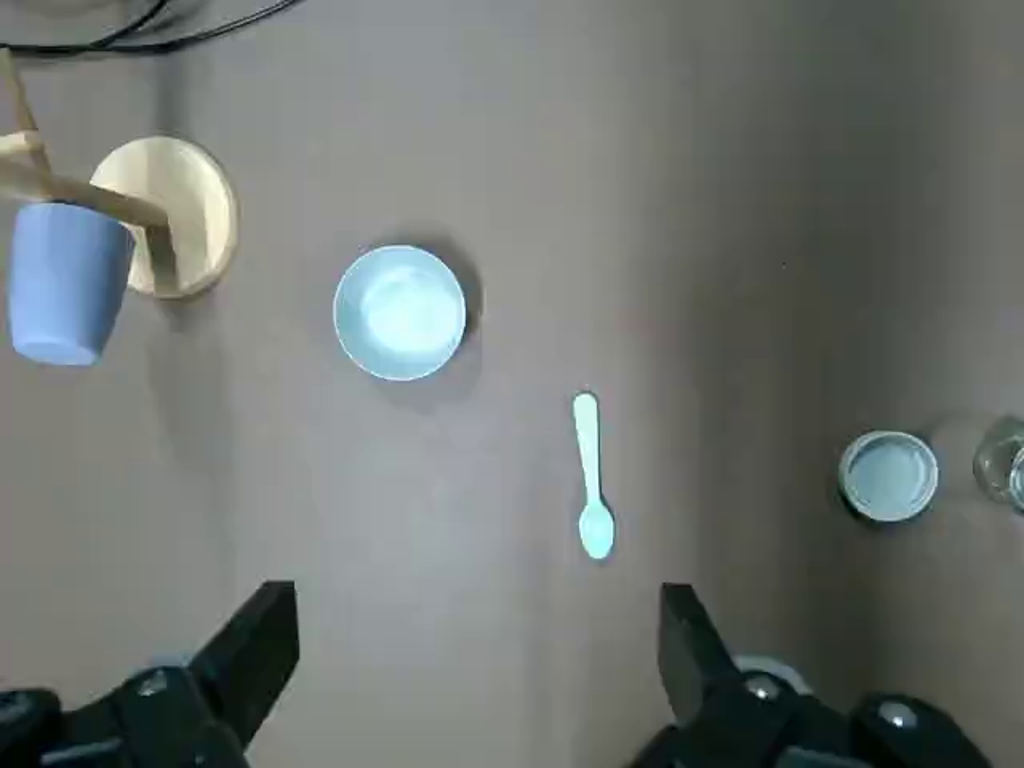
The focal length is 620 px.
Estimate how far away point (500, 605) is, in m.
0.622
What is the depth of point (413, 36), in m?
0.570
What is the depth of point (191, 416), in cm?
62.3
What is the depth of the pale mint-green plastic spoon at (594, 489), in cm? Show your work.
True size ≈ 16.3 cm
Edge pixels: (589, 392), (598, 558)
Size in pixels = √((598 − 589)² + (558 − 392)²) = 166 px
Distance = focal length × true size ÷ size in pixels = 620 × 16.3 ÷ 166 = 60.9 cm
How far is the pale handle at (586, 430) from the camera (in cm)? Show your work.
True size ≈ 10.4 cm
Edge pixels: (584, 392), (592, 499)
Size in pixels = √((592 − 584)² + (499 − 392)²) = 107 px
Distance = focal length × true size ÷ size in pixels = 620 × 10.4 ÷ 107 = 60.3 cm
